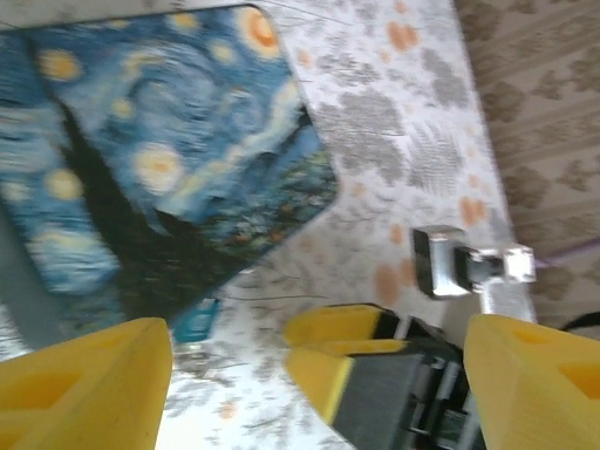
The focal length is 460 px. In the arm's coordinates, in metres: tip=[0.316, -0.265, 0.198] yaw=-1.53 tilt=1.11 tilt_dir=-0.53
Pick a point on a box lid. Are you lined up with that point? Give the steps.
Box lid: pixel (143, 157)
Going straight down, the gripper lands at: (31, 354)
Gap right in the picture ≈ 0.004 m
Gap up in the picture ≈ 0.076 m
Picture right, in the arm's axes = (cos(yaw), sin(yaw)) = (cos(-1.53), sin(-1.53)) = (0.041, -0.999)
Picture up, in the arm's axes = (-sin(yaw), cos(yaw)) = (0.999, 0.041)
Move = gap right × picture right + gap up × picture up = 0.004 × (0.041, -0.999) + 0.076 × (0.999, 0.041) = (0.076, -0.001) m
Target = tip + move = (0.316, -0.265) + (0.076, -0.001) = (0.392, -0.266) m
Length of the move = √(0.076² + (-0.001)²) = 0.076 m
Lined up (within 0.02 m)? 0.076 ≥ 0.02, so no
